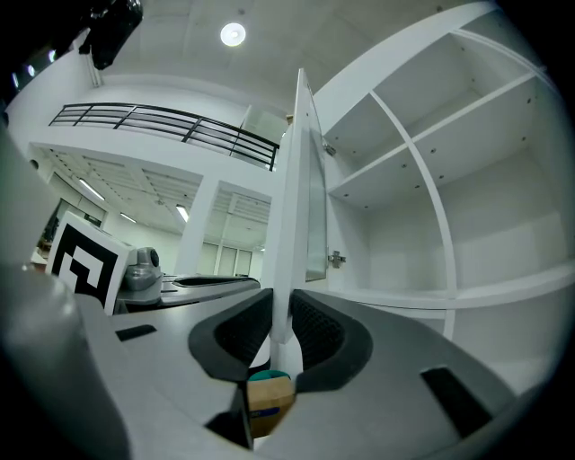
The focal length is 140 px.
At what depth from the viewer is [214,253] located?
202.26 inches

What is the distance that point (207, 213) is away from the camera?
4.844 feet

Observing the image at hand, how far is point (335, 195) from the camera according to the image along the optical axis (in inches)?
16.96

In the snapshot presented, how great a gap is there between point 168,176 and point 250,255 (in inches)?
172.25

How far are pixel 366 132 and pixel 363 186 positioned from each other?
31.5cm

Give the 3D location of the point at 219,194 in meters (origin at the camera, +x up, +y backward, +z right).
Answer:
(0.542, -2.117, -1.092)

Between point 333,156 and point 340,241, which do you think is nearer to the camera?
point 340,241

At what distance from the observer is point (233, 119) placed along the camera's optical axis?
2.44 meters

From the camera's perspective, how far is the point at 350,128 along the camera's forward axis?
0.47 meters

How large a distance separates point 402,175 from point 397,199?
125mm

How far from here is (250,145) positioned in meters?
2.22

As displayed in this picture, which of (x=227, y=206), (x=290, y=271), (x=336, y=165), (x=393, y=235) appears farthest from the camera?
(x=227, y=206)

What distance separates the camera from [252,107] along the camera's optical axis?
2.58 meters

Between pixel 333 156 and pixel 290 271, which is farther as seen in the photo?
pixel 333 156

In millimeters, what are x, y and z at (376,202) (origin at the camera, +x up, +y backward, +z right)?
(88, -435, 332)

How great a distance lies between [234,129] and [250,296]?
9.366 feet

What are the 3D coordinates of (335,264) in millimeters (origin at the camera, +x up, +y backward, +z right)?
(-108, -369, 144)

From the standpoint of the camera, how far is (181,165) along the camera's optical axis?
1410 mm

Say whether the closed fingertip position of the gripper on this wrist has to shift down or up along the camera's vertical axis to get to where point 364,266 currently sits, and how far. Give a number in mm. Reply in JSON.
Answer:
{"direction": "down", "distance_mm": 87}

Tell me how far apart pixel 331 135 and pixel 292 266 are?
0.63 meters

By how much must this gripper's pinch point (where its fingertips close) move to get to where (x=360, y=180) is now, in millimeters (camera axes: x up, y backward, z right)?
(186, -240, 221)

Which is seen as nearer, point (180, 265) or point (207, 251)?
point (180, 265)

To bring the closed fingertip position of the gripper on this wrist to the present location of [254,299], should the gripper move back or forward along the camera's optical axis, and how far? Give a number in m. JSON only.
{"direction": "back", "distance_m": 0.020}

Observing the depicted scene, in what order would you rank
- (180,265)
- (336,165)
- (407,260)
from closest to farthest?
(407,260)
(336,165)
(180,265)

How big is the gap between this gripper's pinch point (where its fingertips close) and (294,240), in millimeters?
45

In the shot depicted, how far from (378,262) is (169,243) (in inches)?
236.88

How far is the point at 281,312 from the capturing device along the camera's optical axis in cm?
10.0
